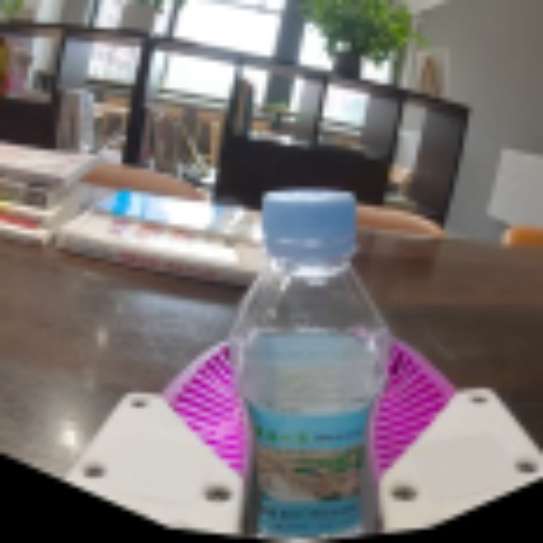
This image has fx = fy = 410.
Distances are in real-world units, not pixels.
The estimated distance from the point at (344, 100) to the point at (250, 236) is 583cm.
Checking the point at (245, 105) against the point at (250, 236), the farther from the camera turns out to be the point at (245, 105).
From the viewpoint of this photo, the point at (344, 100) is 574cm away.
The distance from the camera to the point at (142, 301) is 42cm.
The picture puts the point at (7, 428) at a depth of 21cm.
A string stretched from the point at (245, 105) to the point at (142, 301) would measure 130cm.
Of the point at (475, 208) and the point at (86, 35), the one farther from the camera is the point at (475, 208).
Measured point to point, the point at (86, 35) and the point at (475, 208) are 409cm apart.
